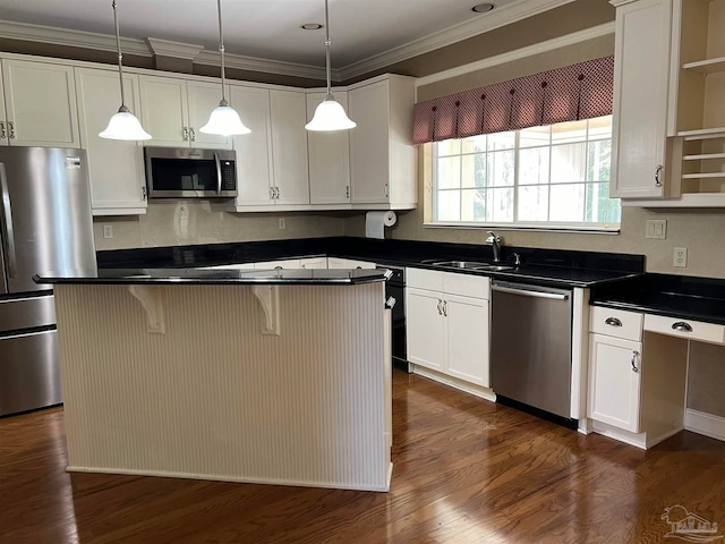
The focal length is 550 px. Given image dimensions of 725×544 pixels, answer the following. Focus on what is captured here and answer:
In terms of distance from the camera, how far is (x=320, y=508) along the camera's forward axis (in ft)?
7.89

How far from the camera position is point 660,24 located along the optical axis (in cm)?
274

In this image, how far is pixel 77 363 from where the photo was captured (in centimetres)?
269

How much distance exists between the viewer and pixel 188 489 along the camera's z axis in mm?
2598

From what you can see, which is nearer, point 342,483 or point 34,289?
point 342,483

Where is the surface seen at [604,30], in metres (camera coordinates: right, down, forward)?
(1.45, -1.45, 3.29)

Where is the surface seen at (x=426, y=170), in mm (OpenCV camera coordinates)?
(549, -870, 4691)

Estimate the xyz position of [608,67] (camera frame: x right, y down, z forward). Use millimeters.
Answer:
(1452, -1205, 3221)

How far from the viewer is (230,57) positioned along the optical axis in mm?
4797

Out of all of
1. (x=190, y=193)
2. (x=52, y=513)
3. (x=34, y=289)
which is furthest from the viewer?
(x=190, y=193)

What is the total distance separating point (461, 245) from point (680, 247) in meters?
1.65

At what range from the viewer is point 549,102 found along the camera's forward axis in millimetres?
3578

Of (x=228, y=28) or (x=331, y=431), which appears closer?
(x=331, y=431)

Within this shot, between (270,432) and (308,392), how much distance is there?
28cm

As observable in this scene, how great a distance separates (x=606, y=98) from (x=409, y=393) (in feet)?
7.47

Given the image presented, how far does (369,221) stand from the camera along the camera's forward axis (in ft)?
16.7

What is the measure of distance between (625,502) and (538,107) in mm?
2454

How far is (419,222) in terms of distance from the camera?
479 cm

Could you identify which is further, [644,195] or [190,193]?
[190,193]

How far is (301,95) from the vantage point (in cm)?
495

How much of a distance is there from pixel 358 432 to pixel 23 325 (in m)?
2.47

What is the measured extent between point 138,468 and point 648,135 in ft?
10.2

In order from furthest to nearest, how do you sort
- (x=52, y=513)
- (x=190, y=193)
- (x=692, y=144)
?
(x=190, y=193) → (x=692, y=144) → (x=52, y=513)
